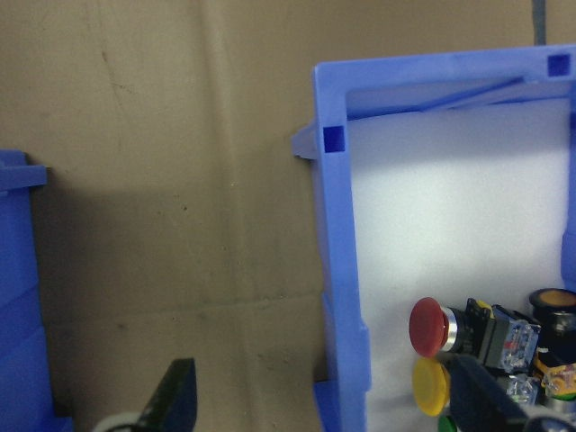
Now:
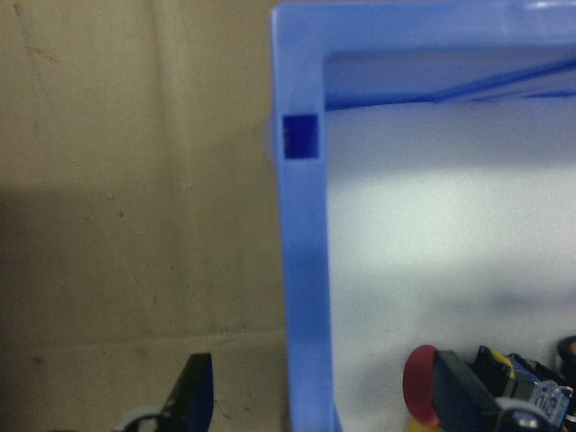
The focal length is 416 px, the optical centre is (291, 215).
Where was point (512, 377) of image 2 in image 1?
[492, 317]
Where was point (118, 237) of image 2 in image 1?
[182, 226]
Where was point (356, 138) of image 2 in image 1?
[363, 140]
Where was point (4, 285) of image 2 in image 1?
[95, 268]
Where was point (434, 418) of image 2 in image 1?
[434, 349]
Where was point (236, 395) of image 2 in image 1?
[277, 349]
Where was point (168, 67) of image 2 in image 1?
[218, 94]
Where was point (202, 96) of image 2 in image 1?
[244, 115]
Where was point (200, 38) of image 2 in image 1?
[241, 71]
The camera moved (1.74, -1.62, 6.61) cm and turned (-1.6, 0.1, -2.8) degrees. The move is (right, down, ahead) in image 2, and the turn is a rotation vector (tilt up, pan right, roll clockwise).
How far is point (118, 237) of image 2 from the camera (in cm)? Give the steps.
Same point in image 1: (182, 226)
Lens distortion: small
Without the rotation = (182, 226) rotated by (1.6, -0.1, 2.8) degrees = (181, 209)
Parallax in x = 181 - 118 = 63 px
Pixels from centre = 181 - 291 = -110 px
Depth = (focal length * move right - pixels from centre * move ahead) / parallax = (416 * 1.74 - (-110) * 6.61) / 63 = (723.84 - (-727.1)) / 63 = 1450.94 / 63 = 23.0 cm
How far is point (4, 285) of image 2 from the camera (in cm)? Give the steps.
Same point in image 1: (95, 268)
Lens distortion: small
Without the rotation = (95, 268) rotated by (1.6, -0.1, 2.8) degrees = (93, 247)
Parallax in x = 93 - 4 = 89 px
Pixels from centre = 93 - 291 = -198 px
Depth = (focal length * move right - pixels from centre * move ahead) / parallax = (416 * 1.74 - (-198) * 6.61) / 89 = (723.84 - (-1308.78)) / 89 = 2032.62 / 89 = 22.8 cm
